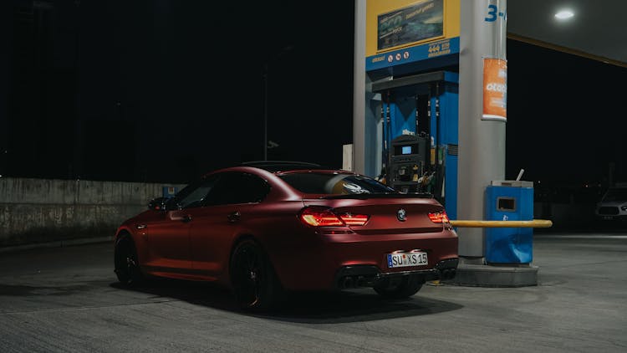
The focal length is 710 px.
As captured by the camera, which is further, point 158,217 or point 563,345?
point 158,217

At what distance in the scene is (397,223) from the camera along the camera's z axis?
6652mm

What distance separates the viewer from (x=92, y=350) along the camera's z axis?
16.7 feet

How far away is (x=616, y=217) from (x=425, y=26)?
22.9 meters

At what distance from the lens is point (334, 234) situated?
6.31 metres

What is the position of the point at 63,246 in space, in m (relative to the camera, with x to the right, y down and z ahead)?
(-6.62, 1.85, 18.88)

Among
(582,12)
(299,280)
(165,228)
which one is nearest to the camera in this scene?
(299,280)

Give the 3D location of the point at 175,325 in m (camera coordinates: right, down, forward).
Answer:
(-1.18, 1.28, 6.12)

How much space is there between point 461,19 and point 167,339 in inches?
248

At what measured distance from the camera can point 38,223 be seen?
62.0 feet

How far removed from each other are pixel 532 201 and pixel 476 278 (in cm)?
127

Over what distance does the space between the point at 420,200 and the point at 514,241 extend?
9.62 feet

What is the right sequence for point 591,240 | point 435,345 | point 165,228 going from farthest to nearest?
point 591,240
point 165,228
point 435,345

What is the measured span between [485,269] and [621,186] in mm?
25210

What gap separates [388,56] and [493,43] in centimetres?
200

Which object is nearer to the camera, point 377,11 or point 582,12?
point 377,11

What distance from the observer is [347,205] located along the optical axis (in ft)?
21.1

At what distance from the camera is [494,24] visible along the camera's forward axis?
31.4ft

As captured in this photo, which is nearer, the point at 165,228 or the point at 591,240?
the point at 165,228

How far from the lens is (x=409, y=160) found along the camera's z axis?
10.5 metres

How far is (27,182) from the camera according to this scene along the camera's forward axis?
18.6m

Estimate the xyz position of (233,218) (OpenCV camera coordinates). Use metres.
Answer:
(-0.80, 0.42, 7.15)

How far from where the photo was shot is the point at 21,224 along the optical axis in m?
18.3
